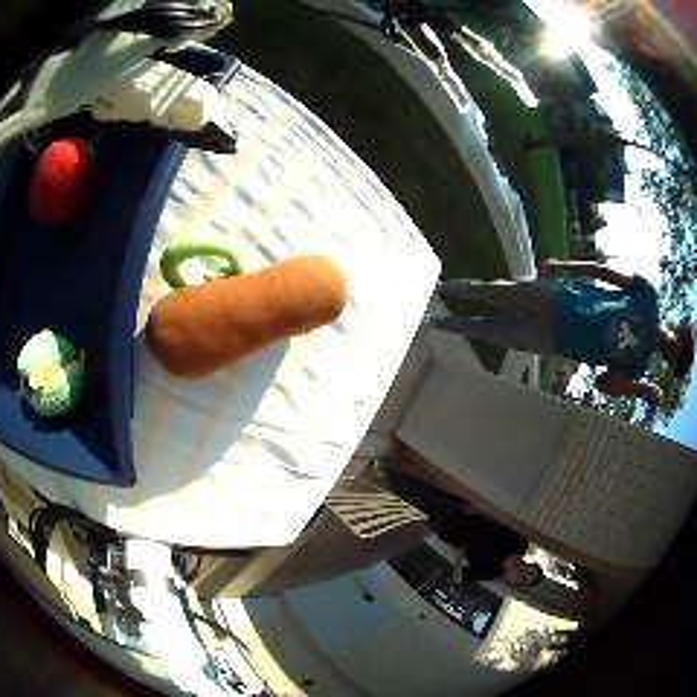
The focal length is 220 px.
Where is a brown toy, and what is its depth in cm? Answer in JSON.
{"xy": [207, 326], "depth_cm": 15.5}
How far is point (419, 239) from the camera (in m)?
0.379
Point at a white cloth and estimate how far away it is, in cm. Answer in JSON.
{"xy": [242, 448], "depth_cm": 26.7}
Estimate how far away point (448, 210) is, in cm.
156.0
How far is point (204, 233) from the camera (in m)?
0.204
